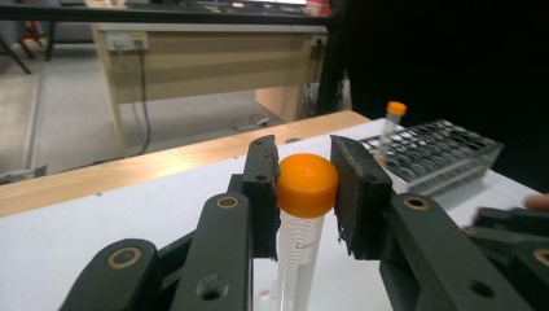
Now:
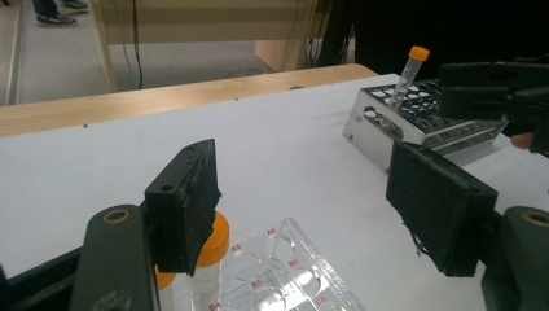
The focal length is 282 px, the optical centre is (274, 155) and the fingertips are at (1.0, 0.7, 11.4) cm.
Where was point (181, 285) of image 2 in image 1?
out of view
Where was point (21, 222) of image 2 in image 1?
[42, 293]
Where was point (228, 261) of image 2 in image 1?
out of view
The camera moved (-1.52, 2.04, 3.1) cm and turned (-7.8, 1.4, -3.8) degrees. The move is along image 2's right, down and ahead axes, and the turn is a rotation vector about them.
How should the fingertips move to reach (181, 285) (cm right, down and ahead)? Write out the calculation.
Same point in image 1: out of view, so can't triangulate
Estimated depth ≈ 14.3 cm
Right of the camera = (x - centre x) * depth / focal length = (181 - 274) * 14.3 / 282 = -4.7 cm
Down from the camera = (y - centre y) * depth / focal length = (285 - 155) * 14.3 / 282 = 6.6 cm
Offset = (right, down, depth) - fingertips = (-4.7, 6.6, 14.3) - (1.0, 0.7, 11.4) = (-5.7, 5.9, 2.9) cm
Between the fingers? no
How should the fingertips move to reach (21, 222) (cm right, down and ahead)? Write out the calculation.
Same point in image 1: (42, 293)
Lens distortion: small
Without the rotation = (42, 293) rotated by (7.8, -1.4, 3.8) degrees = (35, 235)
Parallax in x = 35 - 21 = 14 px
Pixels from centre = 35 - 274 = -239 px
Depth = (focal length * move right - pixels from centre * move ahead) / parallax = (282 * (-1.52) - (-239) * 3.1) / 14 = (-428.64 - (-740.9)) / 14 = 312.26 / 14 = 22.3 cm
Right of the camera ≈ -20.2 cm
Down from the camera ≈ 5.3 cm
Offset = (right, down, depth) - fingertips = (-20.2, 5.3, 22.3) - (1.0, 0.7, 11.4) = (-21.2, 4.6, 10.9) cm
Between the fingers? no
